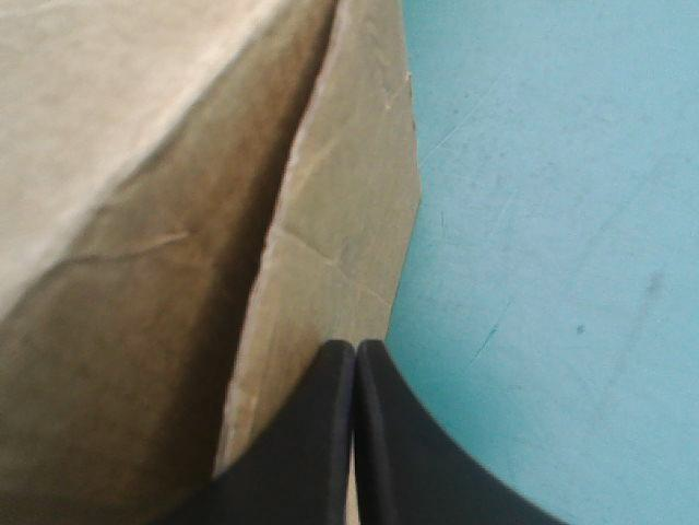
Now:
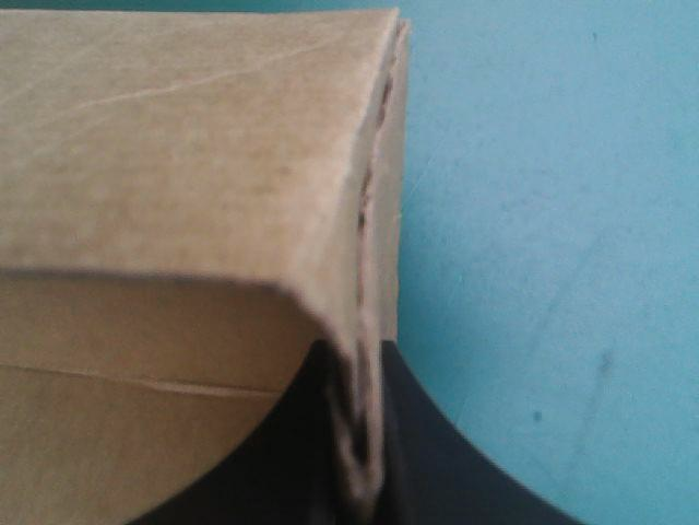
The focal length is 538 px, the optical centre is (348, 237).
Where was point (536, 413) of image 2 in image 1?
[579, 326]
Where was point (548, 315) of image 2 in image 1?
[600, 233]
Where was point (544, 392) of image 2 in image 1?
[589, 306]
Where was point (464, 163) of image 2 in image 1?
[530, 86]
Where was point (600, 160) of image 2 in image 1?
[663, 93]
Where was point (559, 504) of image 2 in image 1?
[595, 419]
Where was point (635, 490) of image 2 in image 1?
[675, 414]
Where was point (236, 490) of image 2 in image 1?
on the gripper
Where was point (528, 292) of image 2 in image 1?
[581, 209]
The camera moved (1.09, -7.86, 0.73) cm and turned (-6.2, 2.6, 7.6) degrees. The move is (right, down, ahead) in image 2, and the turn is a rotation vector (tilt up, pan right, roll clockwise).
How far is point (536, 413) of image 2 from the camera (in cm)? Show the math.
Same point in image 1: (579, 326)
Lens distortion: small
Without the rotation = (579, 326) rotated by (6.2, -2.6, -7.6) degrees = (554, 237)
Disparity in y = 237 − 413 = -176 px
Pixels from centre = 237 − 237 = 0 px
Depth = (focal length × move down − pixels from centre × move ahead) / disparity = (538 × (-7.86) − 0 × 0.73) / (-176) = (-4228.68 − 0) / (-176) = -4228.68 / (-176) = 24.0 cm
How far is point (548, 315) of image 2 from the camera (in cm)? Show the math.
Same point in image 1: (600, 233)
Lens distortion: small
Without the rotation = (600, 233) rotated by (6.2, -2.6, -7.6) degrees = (567, 144)
Disparity in y = 144 − 315 = -171 px
Pixels from centre = 144 − 237 = -93 px
Depth = (focal length × move down − pixels from centre × move ahead) / disparity = (538 × (-7.86) − (-93) × 0.73) / (-171) = (-4228.68 − (-67.89)) / (-171) = -4160.79 / (-171) = 24.3 cm
